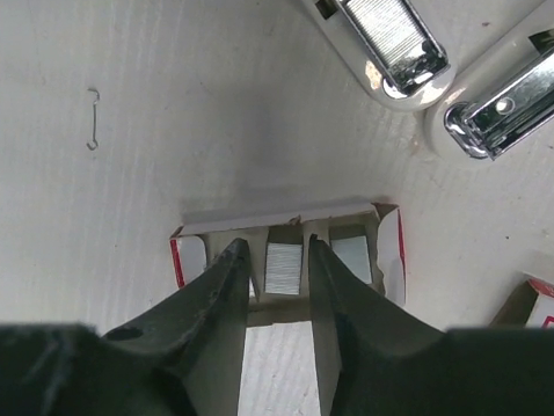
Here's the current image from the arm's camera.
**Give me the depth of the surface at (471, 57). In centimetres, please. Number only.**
13

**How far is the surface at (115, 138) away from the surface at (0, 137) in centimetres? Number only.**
4

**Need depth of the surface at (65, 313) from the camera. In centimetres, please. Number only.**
18

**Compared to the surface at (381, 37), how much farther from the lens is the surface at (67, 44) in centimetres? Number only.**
2

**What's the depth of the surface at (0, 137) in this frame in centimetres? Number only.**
15

